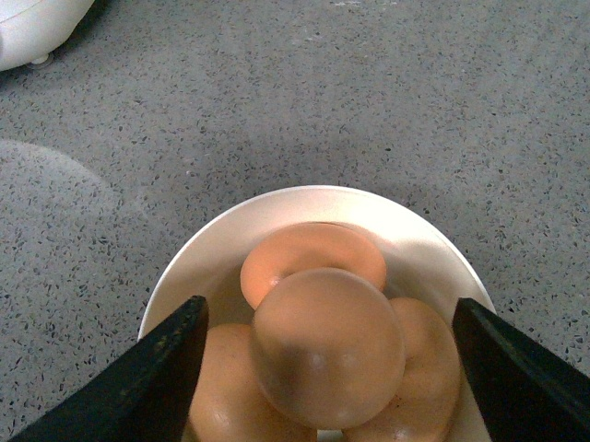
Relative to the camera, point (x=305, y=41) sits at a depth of 24.5 cm.
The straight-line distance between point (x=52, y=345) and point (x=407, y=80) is 23.7 cm.
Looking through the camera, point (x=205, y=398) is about 11.4 cm away.
